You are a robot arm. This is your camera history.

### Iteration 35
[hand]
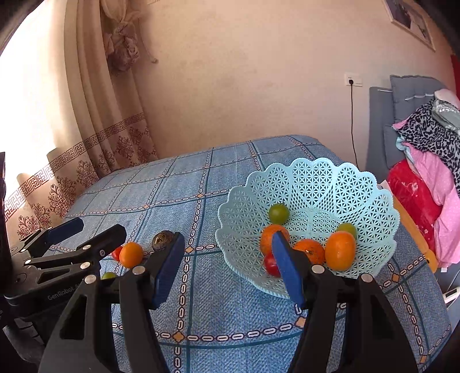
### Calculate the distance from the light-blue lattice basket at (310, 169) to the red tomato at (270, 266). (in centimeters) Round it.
17


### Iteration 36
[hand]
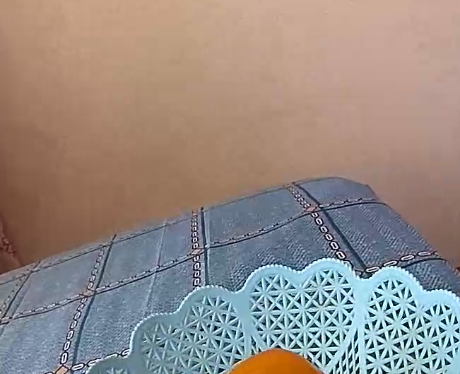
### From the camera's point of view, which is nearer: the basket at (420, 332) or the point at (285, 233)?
basket at (420, 332)

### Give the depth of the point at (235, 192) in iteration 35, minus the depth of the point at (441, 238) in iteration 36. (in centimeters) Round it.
-106

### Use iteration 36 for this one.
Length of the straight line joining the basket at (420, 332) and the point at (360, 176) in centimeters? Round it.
108


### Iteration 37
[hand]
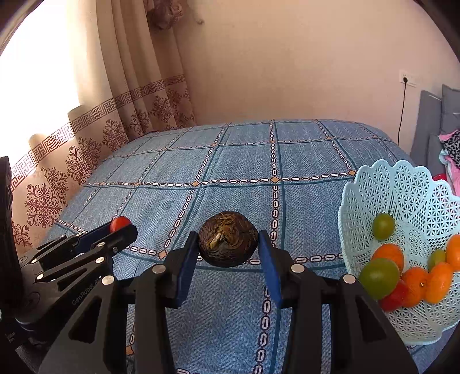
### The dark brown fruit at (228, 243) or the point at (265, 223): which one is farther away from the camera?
point at (265, 223)

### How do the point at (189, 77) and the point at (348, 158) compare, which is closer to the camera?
point at (348, 158)

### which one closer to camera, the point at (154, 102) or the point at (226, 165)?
point at (226, 165)

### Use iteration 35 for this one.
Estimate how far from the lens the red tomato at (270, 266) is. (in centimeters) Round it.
16

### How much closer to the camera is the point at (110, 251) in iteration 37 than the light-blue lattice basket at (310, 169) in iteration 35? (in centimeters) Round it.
14

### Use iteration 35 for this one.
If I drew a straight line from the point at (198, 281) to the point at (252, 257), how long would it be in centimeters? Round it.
8

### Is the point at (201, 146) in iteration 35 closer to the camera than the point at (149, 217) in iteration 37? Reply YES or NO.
NO.

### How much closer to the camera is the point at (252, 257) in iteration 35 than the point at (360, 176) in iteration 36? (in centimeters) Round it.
106

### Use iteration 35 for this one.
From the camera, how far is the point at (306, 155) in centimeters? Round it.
38

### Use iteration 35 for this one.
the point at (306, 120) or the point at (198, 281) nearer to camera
point at (198, 281)

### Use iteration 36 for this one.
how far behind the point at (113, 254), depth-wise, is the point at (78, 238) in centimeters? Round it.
72

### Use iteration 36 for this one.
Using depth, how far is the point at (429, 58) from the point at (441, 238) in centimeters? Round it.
59

